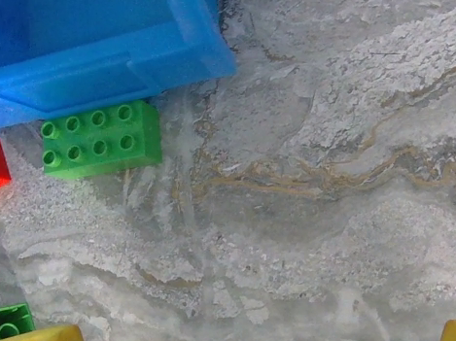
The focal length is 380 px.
If the green lego at (114,139) were pushed directly toward the centre of the photo, which way would it move in the image, left or right? Return JSON.
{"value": "right"}
Suppose a sheet of paper hides the photo's left half. Would most of the bright blue three-compartment plastic tray at (49,42) be hidden? Return JSON.
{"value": "yes"}
